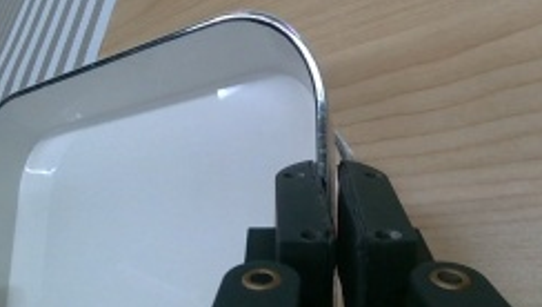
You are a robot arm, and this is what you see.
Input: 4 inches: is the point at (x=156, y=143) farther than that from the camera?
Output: yes
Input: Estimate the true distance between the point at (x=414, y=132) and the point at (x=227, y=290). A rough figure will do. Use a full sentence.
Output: The 3D distance between the point at (x=414, y=132) and the point at (x=227, y=290) comes to 5 inches.
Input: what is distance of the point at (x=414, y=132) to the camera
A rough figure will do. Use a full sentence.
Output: From the look of it, the point at (x=414, y=132) is 7 inches from the camera.
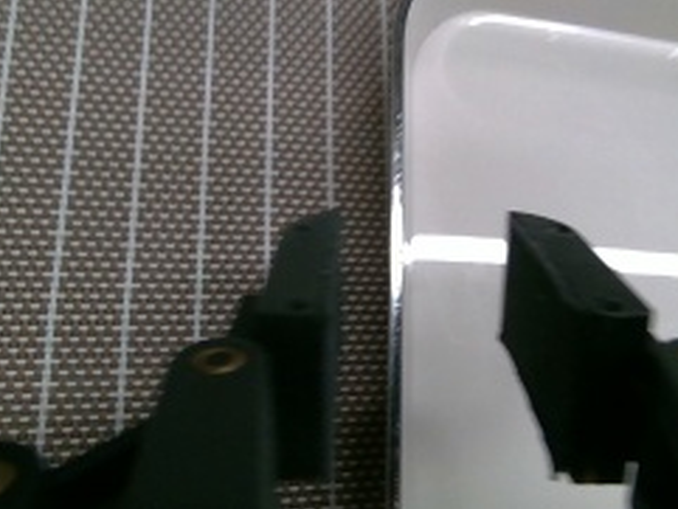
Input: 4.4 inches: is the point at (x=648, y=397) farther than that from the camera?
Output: no
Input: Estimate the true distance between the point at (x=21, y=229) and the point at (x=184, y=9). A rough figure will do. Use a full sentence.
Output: The 3D distance between the point at (x=21, y=229) and the point at (x=184, y=9) comes to 2 inches.
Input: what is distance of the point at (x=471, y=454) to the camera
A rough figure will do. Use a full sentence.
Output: From the look of it, the point at (x=471, y=454) is 5 inches from the camera.
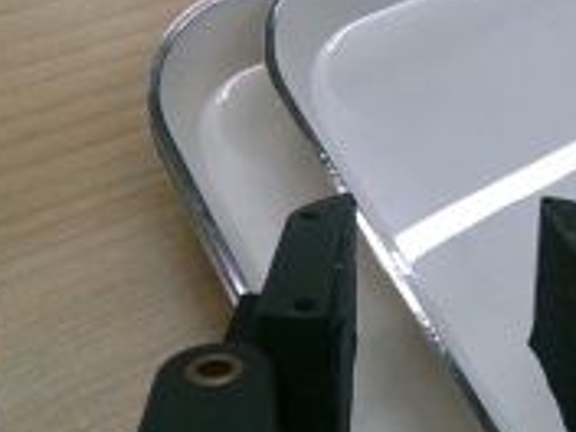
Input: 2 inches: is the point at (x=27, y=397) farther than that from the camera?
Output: yes
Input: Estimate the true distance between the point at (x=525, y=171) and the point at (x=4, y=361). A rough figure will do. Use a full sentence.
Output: The 3D distance between the point at (x=525, y=171) and the point at (x=4, y=361) comes to 4 inches.
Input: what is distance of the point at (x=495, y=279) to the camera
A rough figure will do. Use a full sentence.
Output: From the look of it, the point at (x=495, y=279) is 6 inches from the camera.
